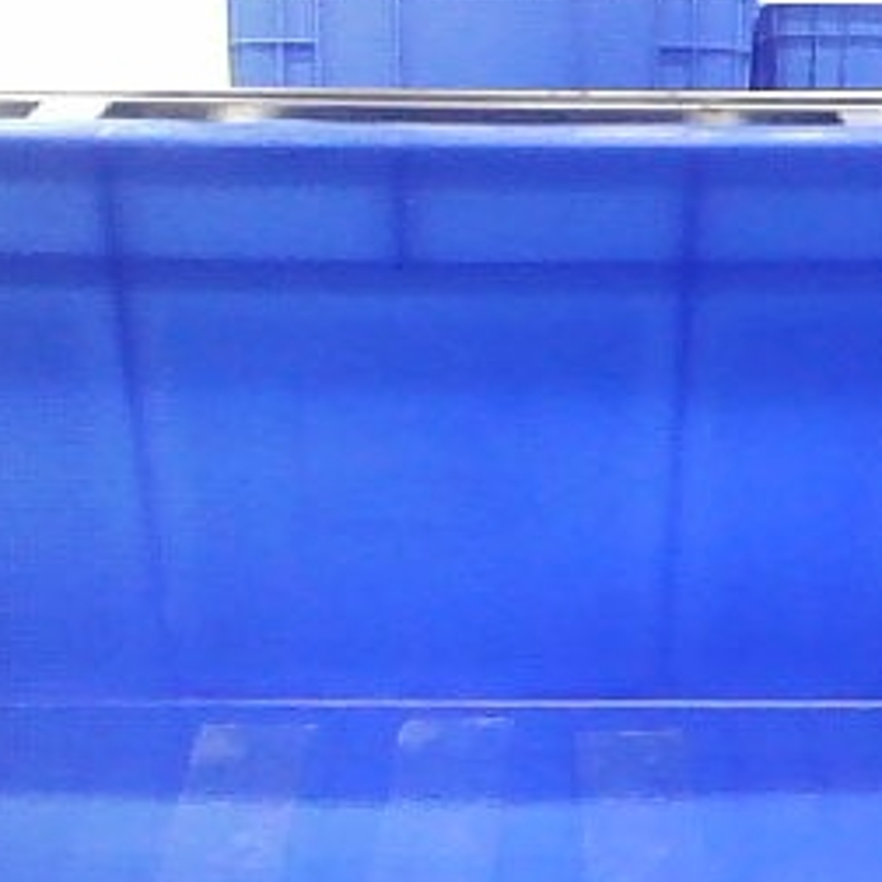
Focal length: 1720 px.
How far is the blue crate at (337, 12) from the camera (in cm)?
141.9
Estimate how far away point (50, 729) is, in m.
0.477
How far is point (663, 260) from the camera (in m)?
0.421
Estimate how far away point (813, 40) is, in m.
1.755
